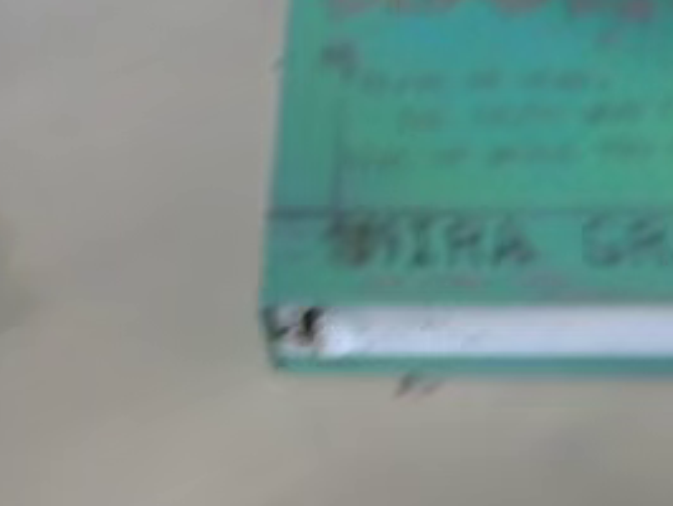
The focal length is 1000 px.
measured depth of the spot at x=570, y=54: 11.2 inches
estimated 3D distance, the spot at x=413, y=16 to the spot at x=454, y=304: 3.9 inches
the spot at x=454, y=304 depth estimate: 9.6 inches
camera range to the spot at x=413, y=16: 11.7 inches
the spot at x=444, y=411 depth: 10.0 inches
